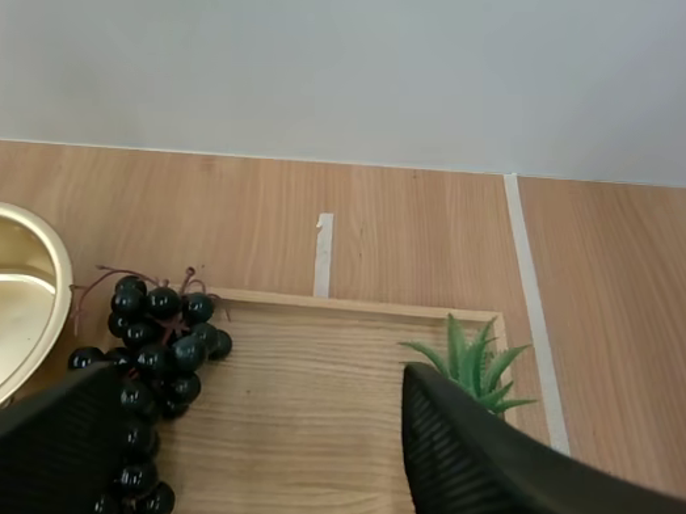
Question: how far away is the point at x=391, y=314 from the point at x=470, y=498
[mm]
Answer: 282 mm

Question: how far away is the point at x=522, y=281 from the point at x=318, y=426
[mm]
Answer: 197 mm

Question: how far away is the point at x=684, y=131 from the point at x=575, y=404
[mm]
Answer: 240 mm

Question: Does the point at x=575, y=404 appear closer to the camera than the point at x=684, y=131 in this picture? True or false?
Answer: true

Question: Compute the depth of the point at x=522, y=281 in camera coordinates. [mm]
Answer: 407 mm

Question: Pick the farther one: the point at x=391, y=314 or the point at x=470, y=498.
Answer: the point at x=391, y=314

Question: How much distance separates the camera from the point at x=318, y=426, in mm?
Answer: 330 mm

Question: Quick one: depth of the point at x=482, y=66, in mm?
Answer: 370 mm

